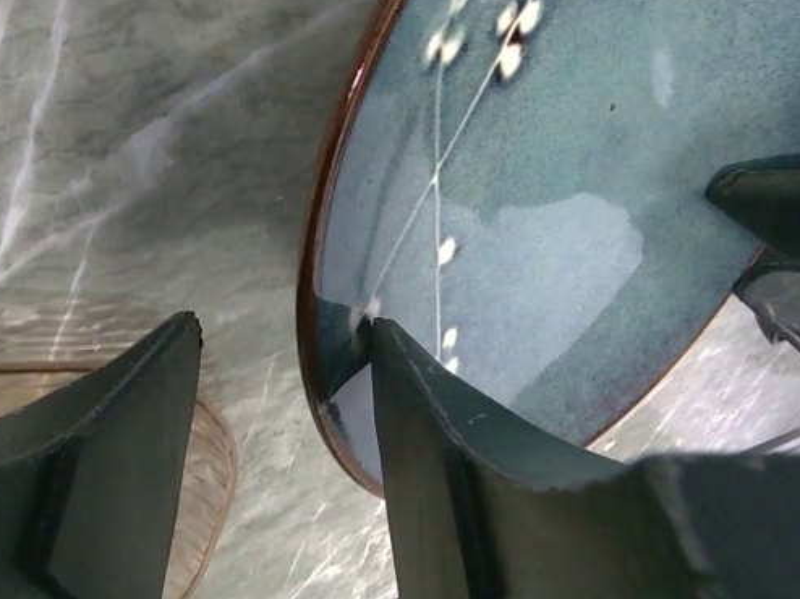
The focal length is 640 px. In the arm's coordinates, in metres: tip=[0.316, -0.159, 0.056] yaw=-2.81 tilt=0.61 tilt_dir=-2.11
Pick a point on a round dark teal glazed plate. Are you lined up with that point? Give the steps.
Round dark teal glazed plate: at (595, 36)
Where the gripper would land if it went straight down: (285, 330)
Error right in the image: about 0.086 m
Error up in the image: about 0.060 m
Image right, in the arm's axes = (cos(yaw), sin(yaw)) = (cos(-2.81), sin(-2.81)) = (-0.946, -0.326)
Image up, in the arm's axes = (-sin(yaw), cos(yaw)) = (0.326, -0.946)
Move = error right * image right + error up * image up = 0.086 * (-0.946, -0.326) + 0.060 * (0.326, -0.946) = (-0.062, -0.085) m
Goal = tip + move = (0.316, -0.159) + (-0.062, -0.085) = (0.254, -0.244) m
Distance to move = sqrt((-0.062)^2 + (-0.085)^2) = 0.105 m
Lined up (within 0.02 m)? 0.105 >= 0.02, so no
